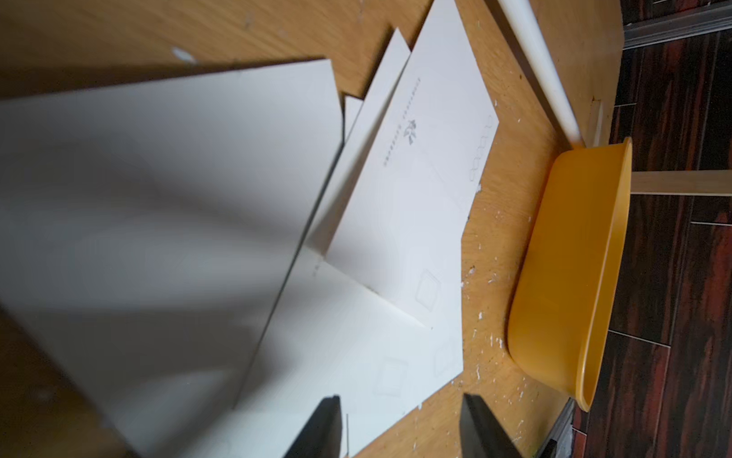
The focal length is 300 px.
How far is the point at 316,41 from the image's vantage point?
10.3 centimetres

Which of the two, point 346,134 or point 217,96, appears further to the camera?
point 346,134

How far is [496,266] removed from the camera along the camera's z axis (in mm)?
233

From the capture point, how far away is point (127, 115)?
0.073m

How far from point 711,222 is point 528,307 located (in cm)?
54.0

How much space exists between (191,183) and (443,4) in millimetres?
139

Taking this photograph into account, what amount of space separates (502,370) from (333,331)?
226 mm

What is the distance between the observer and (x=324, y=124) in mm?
109

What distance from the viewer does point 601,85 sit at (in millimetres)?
453

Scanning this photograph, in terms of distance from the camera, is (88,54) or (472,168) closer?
(88,54)

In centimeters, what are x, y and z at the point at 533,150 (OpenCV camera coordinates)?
(15.3, -6.7, 26.5)

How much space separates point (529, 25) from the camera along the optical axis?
0.559 ft

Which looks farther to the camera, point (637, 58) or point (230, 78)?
point (637, 58)

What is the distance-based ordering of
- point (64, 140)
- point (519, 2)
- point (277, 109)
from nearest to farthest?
point (64, 140) < point (277, 109) < point (519, 2)

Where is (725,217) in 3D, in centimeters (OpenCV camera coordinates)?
(63.5, -2.1, 47.2)

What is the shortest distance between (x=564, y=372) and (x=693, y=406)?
1.794 feet

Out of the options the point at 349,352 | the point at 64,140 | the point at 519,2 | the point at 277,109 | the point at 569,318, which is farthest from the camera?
the point at 569,318

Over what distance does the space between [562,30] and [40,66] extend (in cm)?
37.1

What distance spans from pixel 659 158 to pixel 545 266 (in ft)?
1.751

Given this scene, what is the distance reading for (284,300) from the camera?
0.344 feet

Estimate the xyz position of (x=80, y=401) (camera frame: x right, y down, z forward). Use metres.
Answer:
(-0.063, 0.036, 0.073)

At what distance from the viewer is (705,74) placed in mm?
509

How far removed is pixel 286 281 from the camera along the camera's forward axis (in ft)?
0.344
